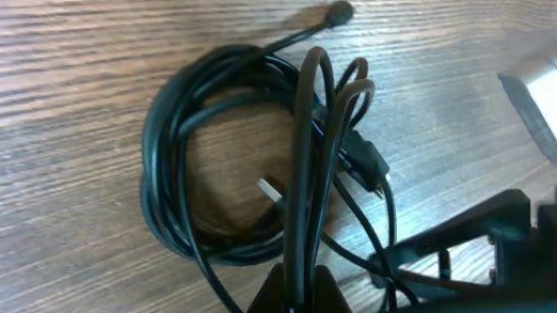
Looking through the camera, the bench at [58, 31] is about 4.6 in away.
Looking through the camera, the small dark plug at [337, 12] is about 6.5 in away.
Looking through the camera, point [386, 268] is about 6.7 in away.
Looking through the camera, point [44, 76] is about 4.6 in away.
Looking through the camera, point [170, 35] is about 5.2 in away.
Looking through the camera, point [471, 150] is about 9.4 in away.
